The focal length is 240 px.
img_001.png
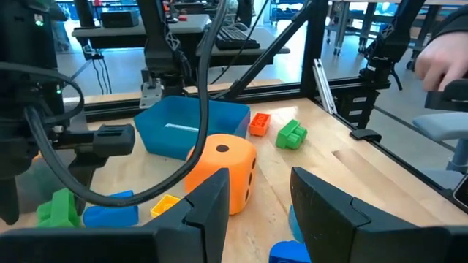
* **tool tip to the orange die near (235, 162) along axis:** 6.1 in
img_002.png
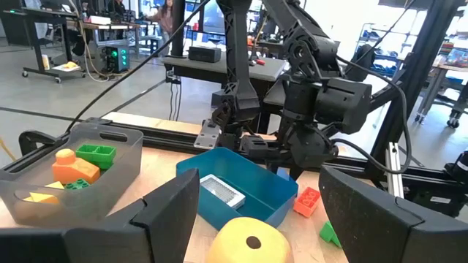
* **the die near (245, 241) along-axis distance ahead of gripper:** 4.0 in
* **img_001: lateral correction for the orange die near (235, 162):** left
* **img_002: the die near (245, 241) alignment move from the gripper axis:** 0.0 in left, 5.5 in down
